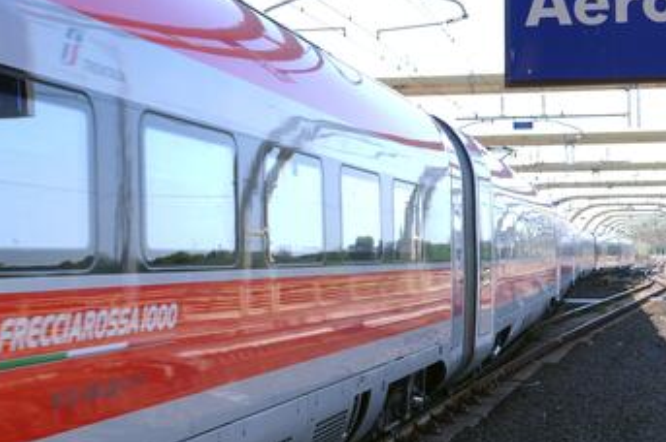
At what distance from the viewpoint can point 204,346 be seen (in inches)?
207

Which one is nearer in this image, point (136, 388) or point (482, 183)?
point (136, 388)

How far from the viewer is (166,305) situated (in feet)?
16.0

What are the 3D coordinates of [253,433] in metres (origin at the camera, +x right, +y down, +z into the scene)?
(-0.41, 1.10, 5.98)

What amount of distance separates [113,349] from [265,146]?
2.19 m

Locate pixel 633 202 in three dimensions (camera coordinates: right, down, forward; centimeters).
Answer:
(2083, -128, 7862)

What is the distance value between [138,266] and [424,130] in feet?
21.9

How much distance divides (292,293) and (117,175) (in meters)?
2.27

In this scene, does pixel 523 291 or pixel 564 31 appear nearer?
pixel 564 31

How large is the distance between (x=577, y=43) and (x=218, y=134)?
181 centimetres

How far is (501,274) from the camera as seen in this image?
1647 centimetres

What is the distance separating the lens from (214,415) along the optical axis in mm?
5409

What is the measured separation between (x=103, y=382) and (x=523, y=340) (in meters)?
19.9

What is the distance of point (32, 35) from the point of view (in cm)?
404

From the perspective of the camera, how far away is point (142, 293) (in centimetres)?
467

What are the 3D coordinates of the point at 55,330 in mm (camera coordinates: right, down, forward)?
(-958, 379, 4000)

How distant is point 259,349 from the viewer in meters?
6.01

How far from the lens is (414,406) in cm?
1111

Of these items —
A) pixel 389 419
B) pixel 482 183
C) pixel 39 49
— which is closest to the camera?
pixel 39 49

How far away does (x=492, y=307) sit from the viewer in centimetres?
1476

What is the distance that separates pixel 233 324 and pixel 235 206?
2.02 feet

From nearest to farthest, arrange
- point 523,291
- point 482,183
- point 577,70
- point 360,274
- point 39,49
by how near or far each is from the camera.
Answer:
1. point 39,49
2. point 577,70
3. point 360,274
4. point 482,183
5. point 523,291
